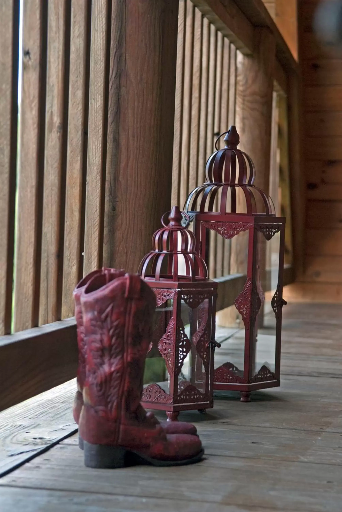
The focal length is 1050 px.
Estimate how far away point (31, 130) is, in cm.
193.6
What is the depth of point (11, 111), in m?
1.852
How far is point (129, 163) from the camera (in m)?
2.172
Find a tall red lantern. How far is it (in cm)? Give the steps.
Pixel: (259, 271)
Endpoints: (229, 130), (259, 388)
Span in pixels = √((259 - 229)² + (388 - 130)²) = 260 px
True span ≈ 53.1 cm
Depth = focal length · true span / span in pixels = 1050 · 53.1 / 260 = 214.4 cm
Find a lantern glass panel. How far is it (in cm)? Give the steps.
Pixel: (266, 309)
Endpoints: (264, 368), (275, 233)
Span in pixels = √((275 - 264)² + (368 - 233)²) = 135 px
True span ≈ 28.0 cm
Depth = focal length · true span / span in pixels = 1050 · 28.0 / 135 = 217.8 cm
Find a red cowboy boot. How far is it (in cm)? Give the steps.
Pixel: (123, 381)
Endpoints: (108, 283), (135, 463)
Span in pixels = √((135 - 108)² + (463 - 283)²) = 182 px
True span ≈ 29.7 cm
Depth = focal length · true span / span in pixels = 1050 · 29.7 / 182 = 171.3 cm
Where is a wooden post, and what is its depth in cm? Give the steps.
Pixel: (253, 129)
Endpoints: (231, 324), (264, 27)
Span in pixels = √((264 - 231)² + (324 - 27)²) = 299 px
True span ≈ 90.3 cm
Depth = focal length · true span / span in pixels = 1050 · 90.3 / 299 = 317.1 cm
